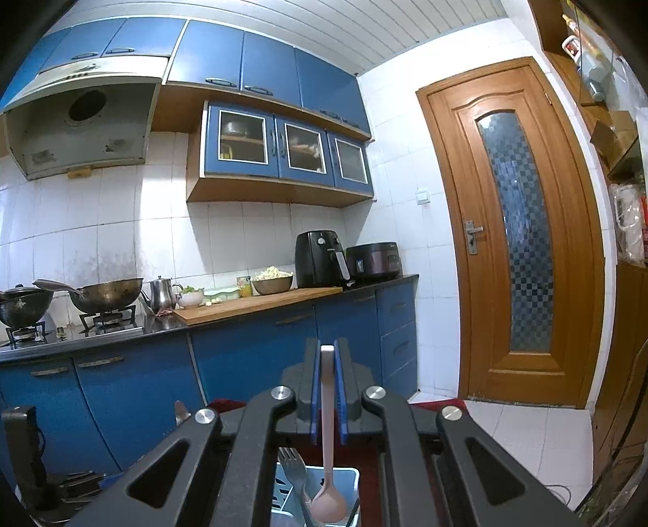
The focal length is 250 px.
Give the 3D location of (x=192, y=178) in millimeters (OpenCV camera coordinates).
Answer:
(-593, -463, 933)

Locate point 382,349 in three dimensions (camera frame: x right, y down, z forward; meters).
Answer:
(0.288, 0.342, 1.193)

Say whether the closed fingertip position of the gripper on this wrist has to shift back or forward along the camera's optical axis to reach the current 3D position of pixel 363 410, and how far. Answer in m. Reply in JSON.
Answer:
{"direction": "back", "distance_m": 0.056}

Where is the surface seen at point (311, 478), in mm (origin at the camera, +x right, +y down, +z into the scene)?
(-13, 194, 188)

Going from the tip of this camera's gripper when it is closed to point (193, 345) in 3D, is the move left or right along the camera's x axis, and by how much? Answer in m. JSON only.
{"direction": "left", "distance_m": 0.373}

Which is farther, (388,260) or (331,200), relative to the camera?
(331,200)

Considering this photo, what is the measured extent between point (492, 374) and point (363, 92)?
2043mm

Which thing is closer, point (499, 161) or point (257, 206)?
point (499, 161)

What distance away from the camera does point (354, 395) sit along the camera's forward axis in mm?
75

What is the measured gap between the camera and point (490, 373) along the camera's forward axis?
1.086 meters

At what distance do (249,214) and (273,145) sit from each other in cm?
40.8

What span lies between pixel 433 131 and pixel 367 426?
155.8 centimetres

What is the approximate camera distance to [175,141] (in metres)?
0.985

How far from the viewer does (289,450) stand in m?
0.190

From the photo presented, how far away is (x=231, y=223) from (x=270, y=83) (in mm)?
777

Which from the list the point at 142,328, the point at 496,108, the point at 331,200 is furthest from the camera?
the point at 331,200

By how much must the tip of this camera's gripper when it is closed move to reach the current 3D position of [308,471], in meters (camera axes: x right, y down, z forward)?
(-0.017, 0.147, 0.059)

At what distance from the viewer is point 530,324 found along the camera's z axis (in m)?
0.934

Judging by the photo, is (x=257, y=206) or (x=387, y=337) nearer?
(x=387, y=337)

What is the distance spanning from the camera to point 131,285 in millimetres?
640

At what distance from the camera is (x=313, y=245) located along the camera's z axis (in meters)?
1.182

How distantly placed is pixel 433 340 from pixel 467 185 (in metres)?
0.913

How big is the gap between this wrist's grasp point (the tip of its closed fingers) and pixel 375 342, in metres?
1.088

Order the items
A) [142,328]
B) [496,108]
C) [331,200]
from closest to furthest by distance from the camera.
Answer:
[142,328] < [496,108] < [331,200]

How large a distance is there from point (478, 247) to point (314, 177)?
0.931 meters

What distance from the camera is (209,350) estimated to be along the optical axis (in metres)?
0.650

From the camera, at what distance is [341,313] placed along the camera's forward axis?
1.012m
